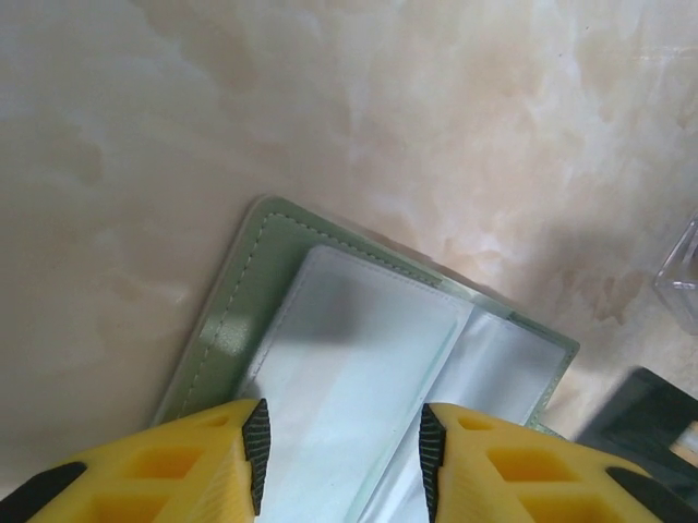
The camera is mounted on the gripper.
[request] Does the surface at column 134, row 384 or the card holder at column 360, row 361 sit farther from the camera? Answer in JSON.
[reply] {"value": "card holder at column 360, row 361"}
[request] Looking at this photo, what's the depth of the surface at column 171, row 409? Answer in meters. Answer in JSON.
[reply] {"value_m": 0.09}
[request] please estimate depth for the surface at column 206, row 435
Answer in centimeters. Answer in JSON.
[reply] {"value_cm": 7}
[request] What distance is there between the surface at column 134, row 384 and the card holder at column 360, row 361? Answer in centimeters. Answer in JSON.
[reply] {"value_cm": 5}
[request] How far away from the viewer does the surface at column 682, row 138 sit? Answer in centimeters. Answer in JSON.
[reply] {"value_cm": 17}
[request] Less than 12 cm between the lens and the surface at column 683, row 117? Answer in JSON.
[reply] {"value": false}
